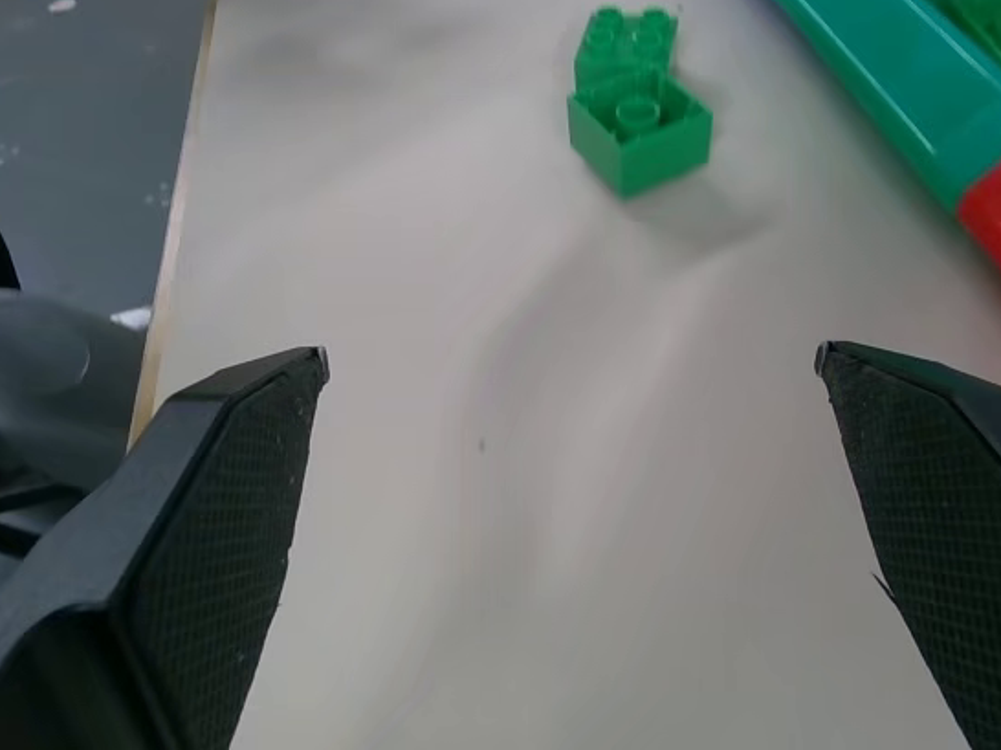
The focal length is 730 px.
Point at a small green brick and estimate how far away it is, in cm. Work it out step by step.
Position in the image: (638, 127)
Endpoints: (582, 153), (699, 102)
Span in pixels = √((699 - 582)² + (153 - 102)²) = 128 px
Physical span ≈ 3.9 cm
Distance from the camera = focal length · physical span / span in pixels = 730 · 3.9 / 128 = 22.2 cm
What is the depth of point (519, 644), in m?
0.149
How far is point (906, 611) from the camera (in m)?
0.080
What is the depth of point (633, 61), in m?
0.242
